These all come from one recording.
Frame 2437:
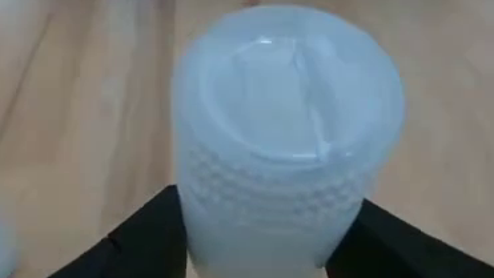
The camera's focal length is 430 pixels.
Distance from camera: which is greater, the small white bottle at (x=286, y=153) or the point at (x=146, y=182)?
The point at (x=146, y=182) is farther.
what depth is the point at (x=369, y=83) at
6.5 centimetres or so.
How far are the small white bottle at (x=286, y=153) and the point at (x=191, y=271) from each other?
About 9.2 centimetres apart.
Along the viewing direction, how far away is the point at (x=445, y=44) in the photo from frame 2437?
The camera is 22.0 centimetres from the point at (x=445, y=44) in the photo from frame 2437.
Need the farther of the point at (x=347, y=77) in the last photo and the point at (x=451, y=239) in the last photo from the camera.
The point at (x=451, y=239) in the last photo is farther.
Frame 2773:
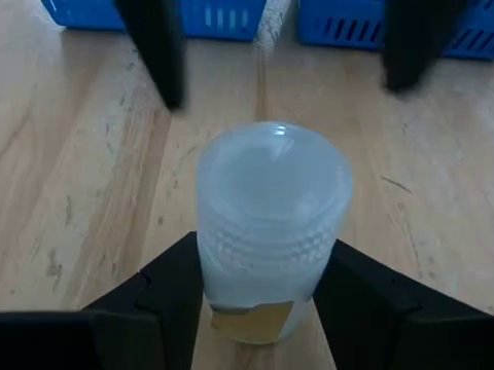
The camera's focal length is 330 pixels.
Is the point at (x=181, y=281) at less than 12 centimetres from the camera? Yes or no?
yes
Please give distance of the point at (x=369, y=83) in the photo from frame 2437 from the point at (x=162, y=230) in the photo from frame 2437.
They're about 4.3 centimetres apart.
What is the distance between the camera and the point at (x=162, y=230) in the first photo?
Roughly 7.6 centimetres from the viewpoint.
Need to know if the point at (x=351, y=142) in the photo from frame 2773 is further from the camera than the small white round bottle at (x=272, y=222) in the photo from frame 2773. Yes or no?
yes
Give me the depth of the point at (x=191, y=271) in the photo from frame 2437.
Maybe 13.8 centimetres.
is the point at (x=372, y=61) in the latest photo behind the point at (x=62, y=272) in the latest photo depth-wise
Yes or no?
yes
